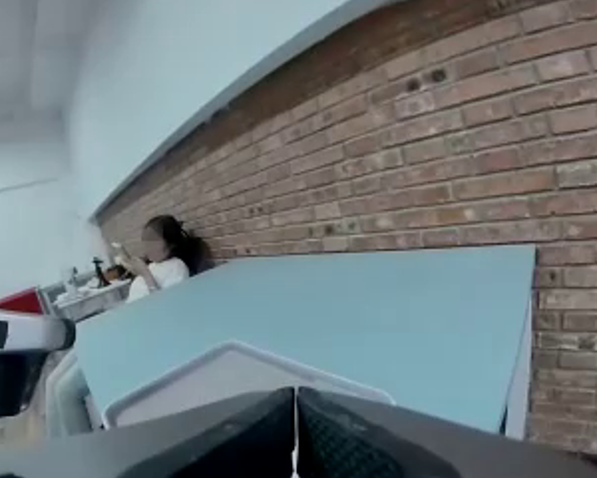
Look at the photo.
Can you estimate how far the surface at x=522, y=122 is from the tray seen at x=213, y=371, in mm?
798 millimeters
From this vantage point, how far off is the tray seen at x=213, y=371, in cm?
42.5 centimeters
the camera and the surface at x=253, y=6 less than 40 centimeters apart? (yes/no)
no
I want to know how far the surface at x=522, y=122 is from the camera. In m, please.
0.562 meters
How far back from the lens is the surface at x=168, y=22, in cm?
116.6 centimeters
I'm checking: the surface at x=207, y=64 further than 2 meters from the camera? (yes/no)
no
